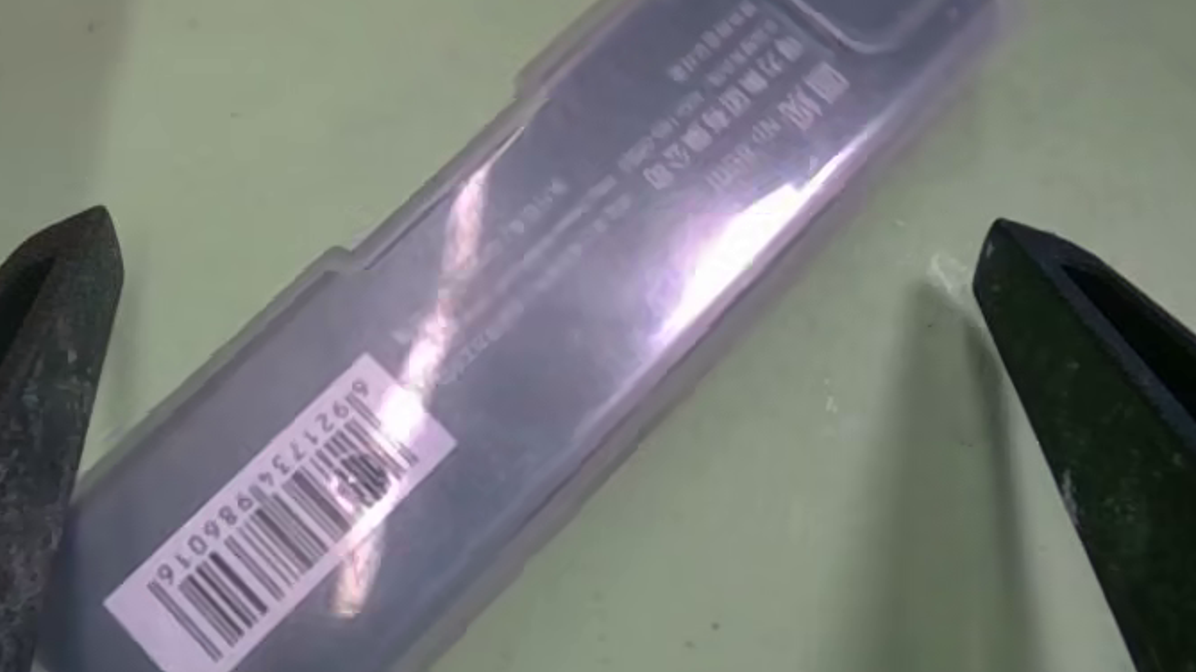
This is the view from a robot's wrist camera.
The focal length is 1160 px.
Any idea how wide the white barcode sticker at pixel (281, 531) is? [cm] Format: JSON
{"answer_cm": 1.3}
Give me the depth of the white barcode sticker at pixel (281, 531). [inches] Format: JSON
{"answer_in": 4.3}
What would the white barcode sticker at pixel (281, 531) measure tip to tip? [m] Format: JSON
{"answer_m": 0.034}
